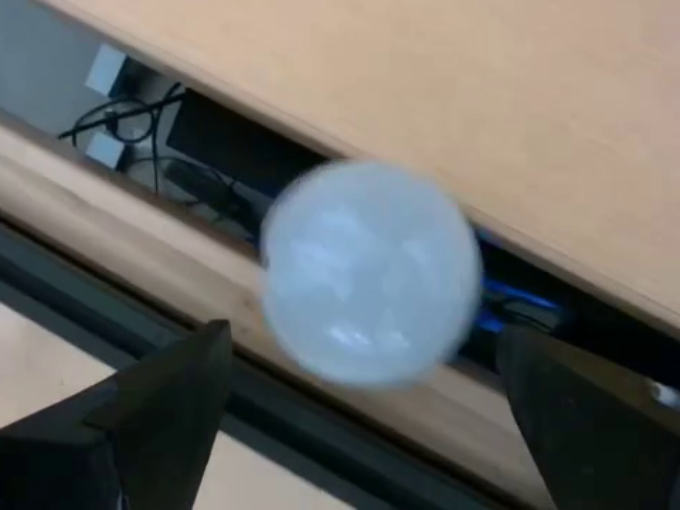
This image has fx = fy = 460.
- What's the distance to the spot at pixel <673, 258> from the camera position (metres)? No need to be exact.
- 0.12 m.
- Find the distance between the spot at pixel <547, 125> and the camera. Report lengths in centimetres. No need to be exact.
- 12 cm.
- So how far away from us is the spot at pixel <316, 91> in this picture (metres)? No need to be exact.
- 0.13 m.
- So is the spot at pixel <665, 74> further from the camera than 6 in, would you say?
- Nope.
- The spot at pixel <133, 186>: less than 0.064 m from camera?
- Nope.
